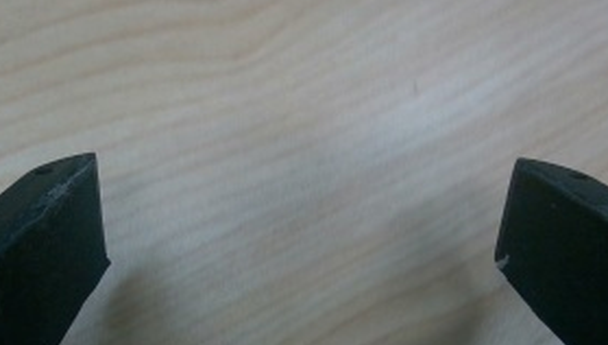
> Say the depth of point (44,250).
about 2.7 in
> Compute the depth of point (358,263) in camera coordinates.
about 4.3 in
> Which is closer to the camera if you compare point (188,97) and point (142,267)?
point (142,267)
